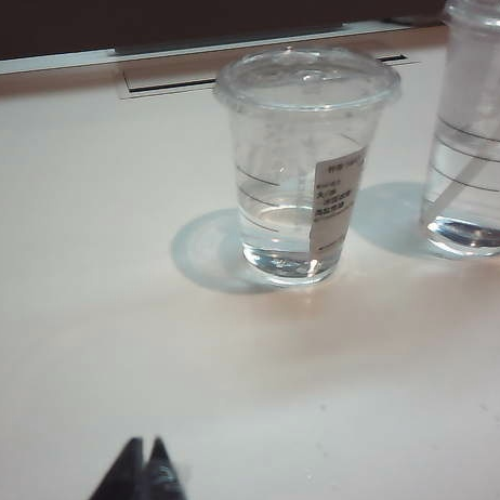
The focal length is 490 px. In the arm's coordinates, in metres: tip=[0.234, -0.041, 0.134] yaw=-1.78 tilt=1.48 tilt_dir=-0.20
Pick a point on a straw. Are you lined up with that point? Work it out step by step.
Straw: pixel (488, 152)
Where the gripper would land if lowered vertically: below the picture
Error right in the picture ≈ 0.173 m
Error up in the picture ≈ 0.214 m
Picture right, in the arm's axes = (cos(yaw), sin(yaw)) = (cos(-1.78), sin(-1.78)) = (-0.208, -0.978)
Picture up, in the arm's axes = (-sin(yaw), cos(yaw)) = (0.978, -0.208)
Move = error right * picture right + error up * picture up = 0.173 * (-0.208, -0.978) + 0.214 * (0.978, -0.208) = (0.173, -0.214) m
Target = tip + move = (0.234, -0.041) + (0.173, -0.214) = (0.407, -0.255) m
Distance to move = sqrt(0.173^2 + (-0.214)^2) = 0.275 m
Lined up (within 0.02 m)? 0.275 >= 0.02, so no
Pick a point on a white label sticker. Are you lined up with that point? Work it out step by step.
White label sticker: pixel (336, 204)
Where the gripper would land if lowered vertically: below the picture
Error right in the picture ≈ 0.082 m
Error up in the picture ≈ 0.186 m
Picture right, in the arm's axes = (cos(yaw), sin(yaw)) = (cos(-1.78), sin(-1.78)) = (-0.208, -0.978)
Picture up, in the arm's axes = (-sin(yaw), cos(yaw)) = (0.978, -0.208)
Move = error right * picture right + error up * picture up = 0.082 * (-0.208, -0.978) + 0.186 * (0.978, -0.208) = (0.165, -0.119) m
Target = tip + move = (0.234, -0.041) + (0.165, -0.119) = (0.399, -0.160) m
Distance to move = sqrt(0.165^2 + (-0.119)^2) = 0.203 m
Lined up (within 0.02 m)? 0.203 >= 0.02, so no
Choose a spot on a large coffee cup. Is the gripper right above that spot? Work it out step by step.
Large coffee cup: pixel (487, 130)
Where the gripper would land if lowered vertically: below the picture
Error right in the picture ≈ 0.169 m
Error up in the picture ≈ 0.214 m
Picture right, in the arm's axes = (cos(yaw), sin(yaw)) = (cos(-1.78), sin(-1.78)) = (-0.208, -0.978)
Picture up, in the arm's axes = (-sin(yaw), cos(yaw)) = (0.978, -0.208)
Move = error right * picture right + error up * picture up = 0.169 * (-0.208, -0.978) + 0.214 * (0.978, -0.208) = (0.174, -0.210) m
Target = tip + move = (0.234, -0.041) + (0.174, -0.210) = (0.408, -0.251) m
Distance to move = sqrt(0.174^2 + (-0.210)^2) = 0.273 m
Lined up (within 0.02 m)? 0.273 >= 0.02, so no
